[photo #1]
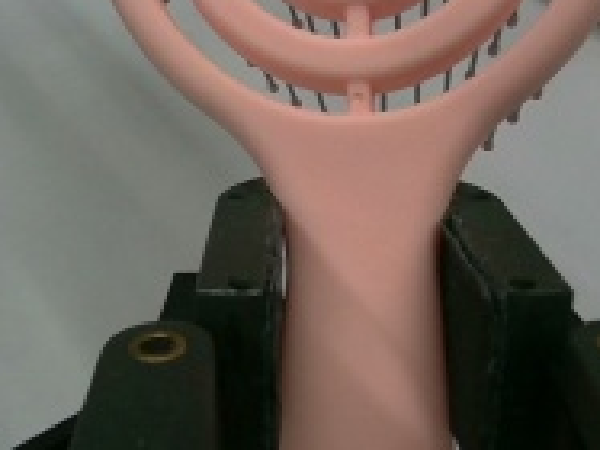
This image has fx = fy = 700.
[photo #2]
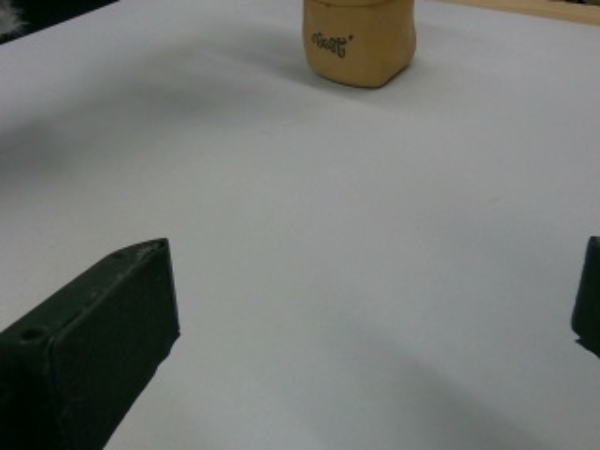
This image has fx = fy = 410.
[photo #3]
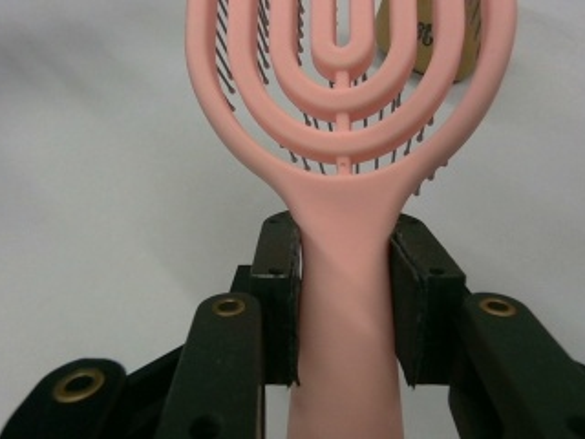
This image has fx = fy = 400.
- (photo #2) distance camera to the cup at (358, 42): 27 centimetres
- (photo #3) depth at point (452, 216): 20 centimetres
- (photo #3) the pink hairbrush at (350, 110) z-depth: 9 centimetres
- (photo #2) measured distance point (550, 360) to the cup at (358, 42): 22 centimetres
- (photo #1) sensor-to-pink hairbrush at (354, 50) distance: 9 centimetres
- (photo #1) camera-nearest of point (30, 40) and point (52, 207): point (52, 207)
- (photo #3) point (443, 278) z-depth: 7 centimetres
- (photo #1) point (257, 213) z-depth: 9 centimetres
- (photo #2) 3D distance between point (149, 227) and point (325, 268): 11 centimetres
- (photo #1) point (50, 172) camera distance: 23 centimetres
